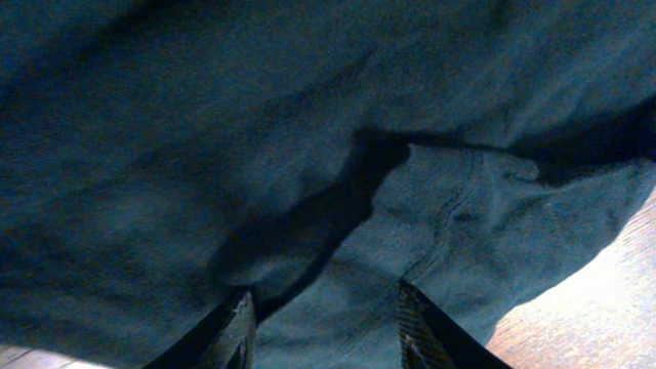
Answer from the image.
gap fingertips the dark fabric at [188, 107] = 6.3 cm
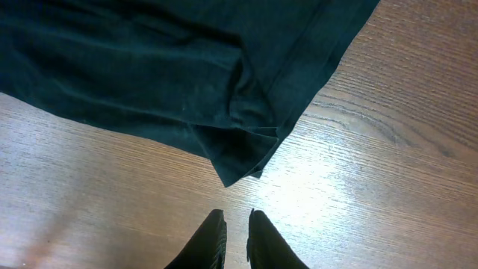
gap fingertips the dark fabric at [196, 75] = 12.1 cm
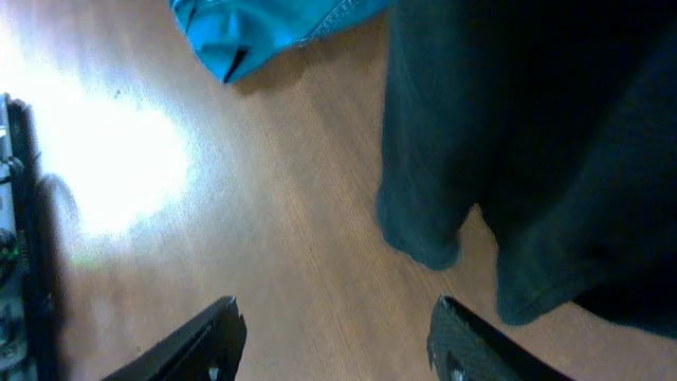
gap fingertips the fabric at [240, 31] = 31.6 cm
